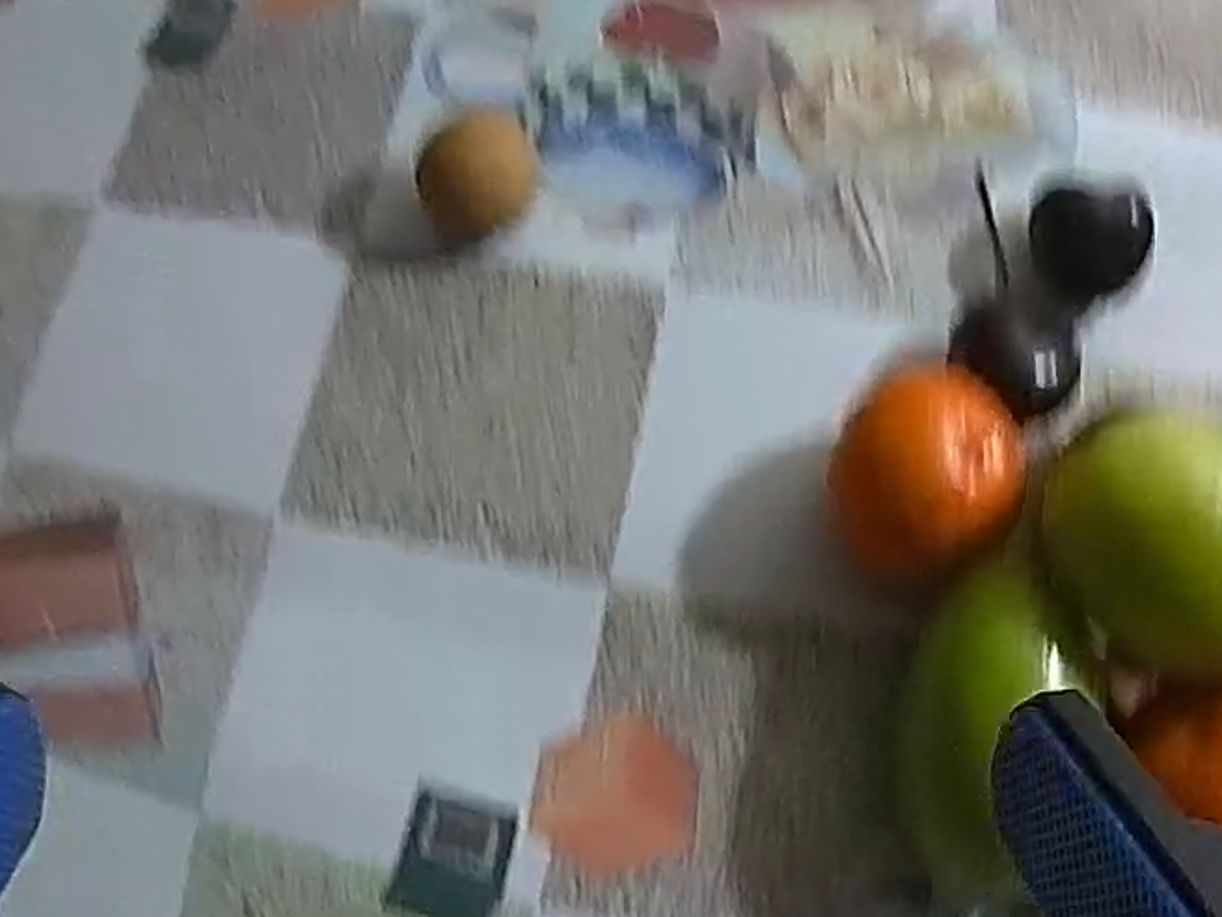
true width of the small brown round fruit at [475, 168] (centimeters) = 2.6
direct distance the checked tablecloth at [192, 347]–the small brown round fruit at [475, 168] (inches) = 2.9
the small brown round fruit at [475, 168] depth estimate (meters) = 0.225
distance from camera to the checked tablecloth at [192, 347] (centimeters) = 24.2
